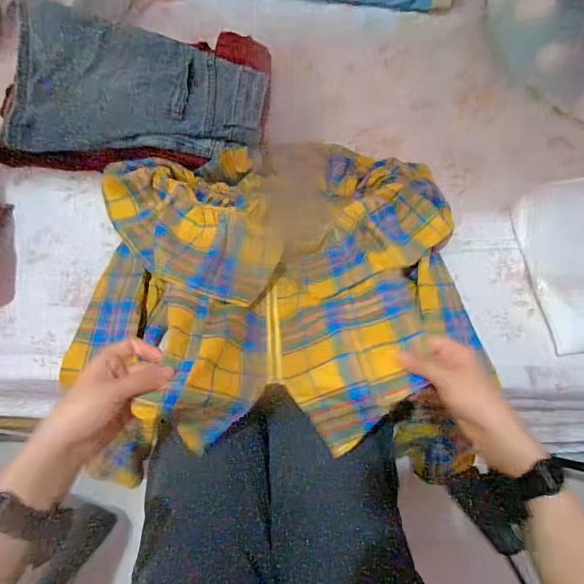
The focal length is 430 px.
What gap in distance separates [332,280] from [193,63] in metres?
0.391

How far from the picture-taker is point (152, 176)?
59.0cm

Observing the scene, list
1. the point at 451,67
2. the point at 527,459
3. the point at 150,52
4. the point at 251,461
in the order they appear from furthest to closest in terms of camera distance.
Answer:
the point at 451,67, the point at 150,52, the point at 251,461, the point at 527,459

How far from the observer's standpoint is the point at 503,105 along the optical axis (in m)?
0.746

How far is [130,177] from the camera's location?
1.934 feet

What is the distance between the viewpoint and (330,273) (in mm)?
541

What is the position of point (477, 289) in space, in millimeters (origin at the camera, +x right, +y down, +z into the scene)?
(261, 0, 604)

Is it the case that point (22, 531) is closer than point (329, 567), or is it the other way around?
point (22, 531)

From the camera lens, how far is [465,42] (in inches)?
31.48

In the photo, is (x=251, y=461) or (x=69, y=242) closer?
(x=251, y=461)

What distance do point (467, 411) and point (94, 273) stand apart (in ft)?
1.570

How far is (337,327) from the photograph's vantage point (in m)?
0.471

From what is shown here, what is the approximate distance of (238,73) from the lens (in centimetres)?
65.9

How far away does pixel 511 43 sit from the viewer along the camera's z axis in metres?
0.735

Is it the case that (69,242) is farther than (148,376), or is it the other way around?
(69,242)

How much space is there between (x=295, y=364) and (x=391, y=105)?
49.5 centimetres

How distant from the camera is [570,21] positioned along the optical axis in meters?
0.687

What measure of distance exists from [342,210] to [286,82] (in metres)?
0.297

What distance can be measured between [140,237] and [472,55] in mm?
639

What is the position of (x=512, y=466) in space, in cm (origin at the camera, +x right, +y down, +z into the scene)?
(18.3, 14.6, 33.8)

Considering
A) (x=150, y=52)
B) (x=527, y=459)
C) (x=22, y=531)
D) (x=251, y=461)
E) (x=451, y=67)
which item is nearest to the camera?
(x=22, y=531)

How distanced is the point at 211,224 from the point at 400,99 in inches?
16.44

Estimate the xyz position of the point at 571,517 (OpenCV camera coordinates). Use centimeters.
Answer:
(22.5, 18.2, 32.1)
